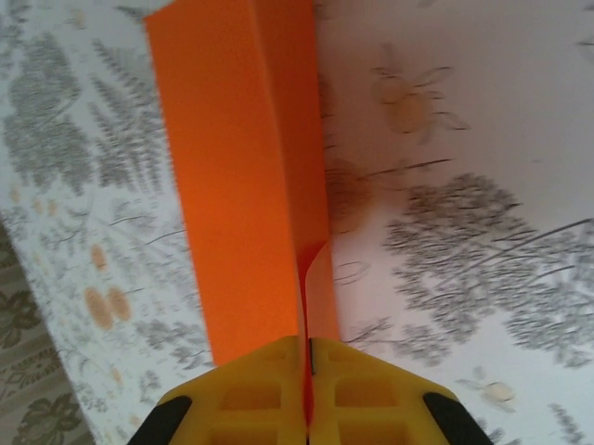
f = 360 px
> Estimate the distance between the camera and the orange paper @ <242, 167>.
14.7cm
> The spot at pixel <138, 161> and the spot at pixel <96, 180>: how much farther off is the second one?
3.4cm
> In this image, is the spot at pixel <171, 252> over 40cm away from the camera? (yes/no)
no
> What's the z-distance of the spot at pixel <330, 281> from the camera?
15.0cm
